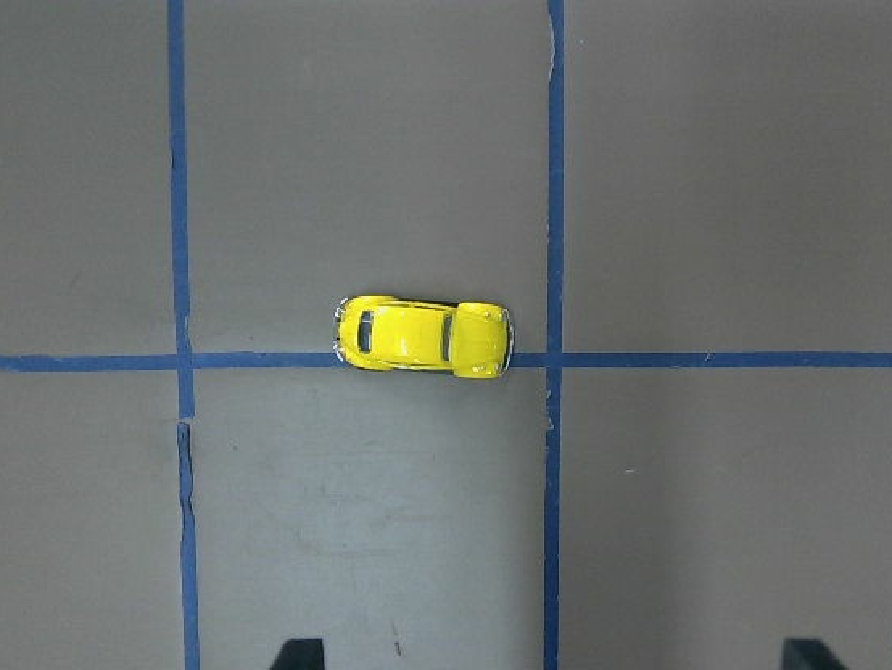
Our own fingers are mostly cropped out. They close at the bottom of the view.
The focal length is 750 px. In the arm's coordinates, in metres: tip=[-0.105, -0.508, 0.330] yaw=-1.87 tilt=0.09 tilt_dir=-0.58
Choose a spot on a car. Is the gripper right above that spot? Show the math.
Car: pixel (382, 330)
Going straight down, the gripper lands at: (499, 463)
Error right in the image ≈ -0.070 m
Error up in the image ≈ 0.087 m
Image right, in the arm's axes = (cos(yaw), sin(yaw)) = (cos(-1.87), sin(-1.87)) = (-0.295, -0.956)
Image up, in the arm's axes = (-sin(yaw), cos(yaw)) = (0.956, -0.295)
Move = error right × image right + error up × image up = -0.070 × (-0.295, -0.956) + 0.087 × (0.956, -0.295) = (0.104, 0.041) m
Target = tip + move = (-0.105, -0.508) + (0.104, 0.041) = (-0.001, -0.467) m
Length of the move = √(0.104² + 0.041²) = 0.112 m
Lined up (within 0.02 m)? 0.112 ≥ 0.02, so no
